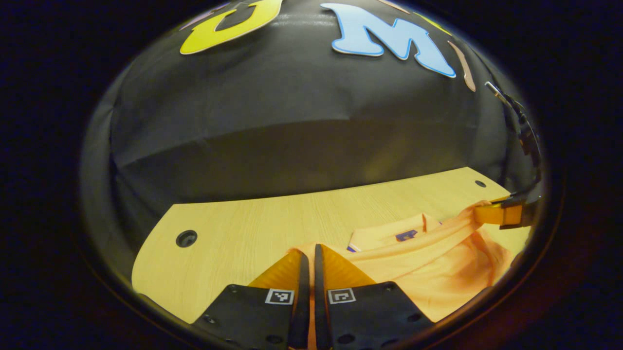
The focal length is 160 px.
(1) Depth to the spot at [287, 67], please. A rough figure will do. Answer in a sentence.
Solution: The camera is separated from the spot at [287, 67] by 21 centimeters.
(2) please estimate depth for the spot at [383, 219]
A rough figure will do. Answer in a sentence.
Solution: The depth of the spot at [383, 219] is 25 centimeters.
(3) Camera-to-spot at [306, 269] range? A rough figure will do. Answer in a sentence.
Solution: The distance between the lens and the spot at [306, 269] is 10 centimeters.
